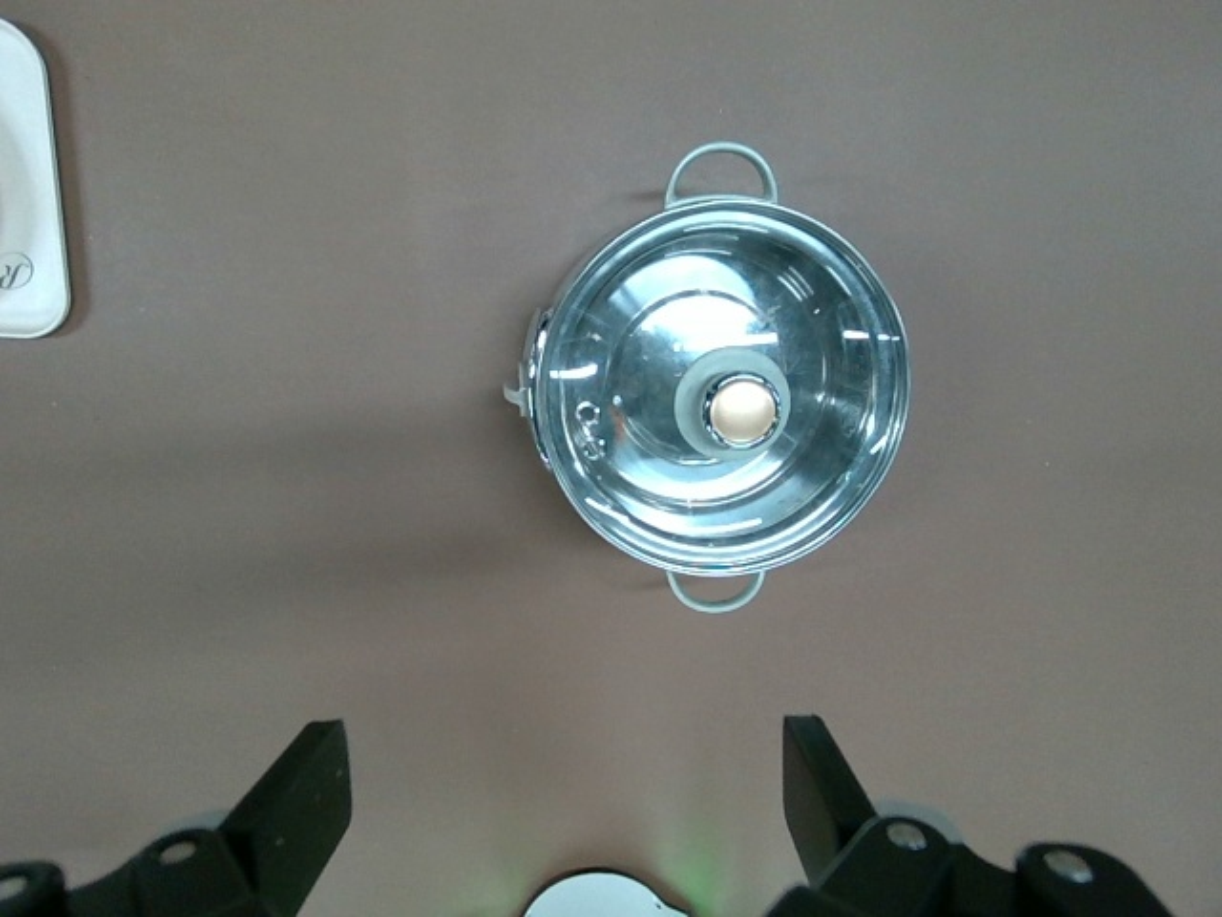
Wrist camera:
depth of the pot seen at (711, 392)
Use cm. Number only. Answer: 43.0
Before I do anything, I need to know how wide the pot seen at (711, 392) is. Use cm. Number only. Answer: 24.4
